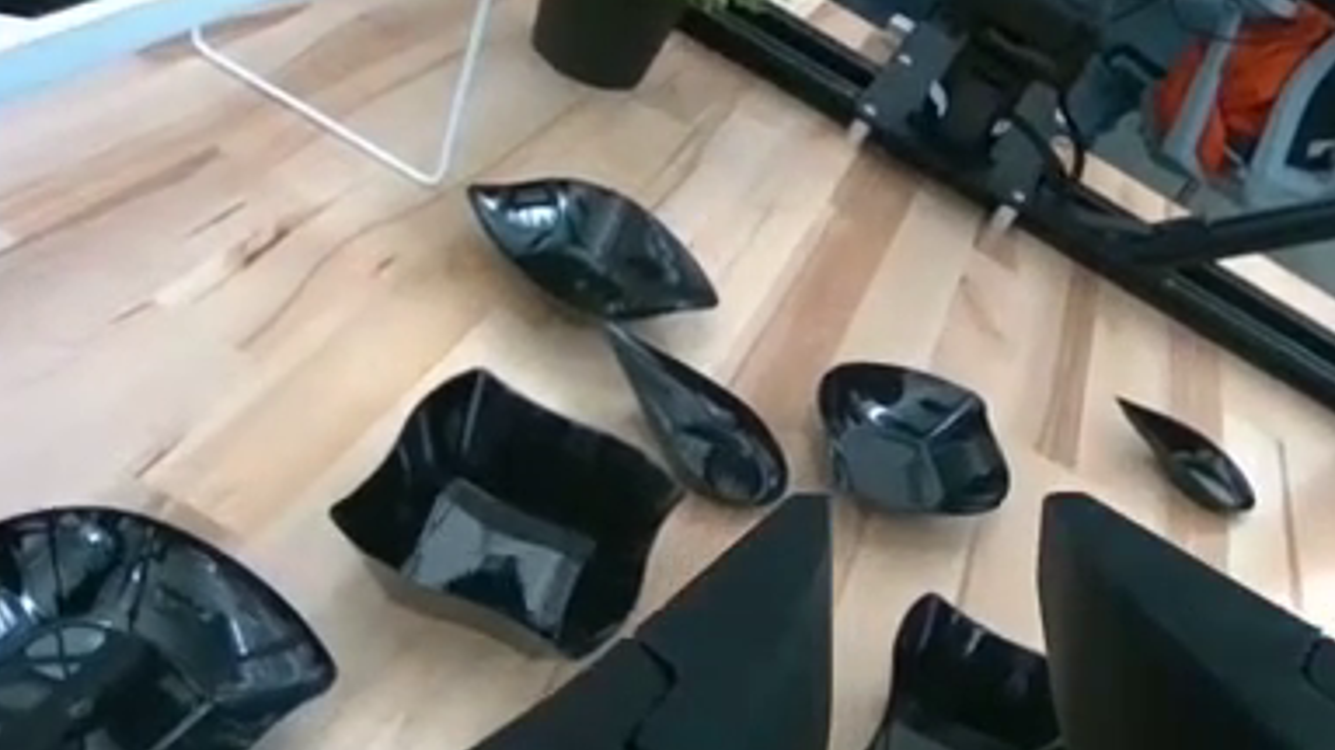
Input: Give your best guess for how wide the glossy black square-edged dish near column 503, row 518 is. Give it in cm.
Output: 9.1cm
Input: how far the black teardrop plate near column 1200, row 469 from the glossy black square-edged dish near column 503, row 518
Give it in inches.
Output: 14.5in
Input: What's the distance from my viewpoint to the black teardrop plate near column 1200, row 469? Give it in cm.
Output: 58.9cm
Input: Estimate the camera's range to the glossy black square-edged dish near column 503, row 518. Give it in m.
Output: 0.376m
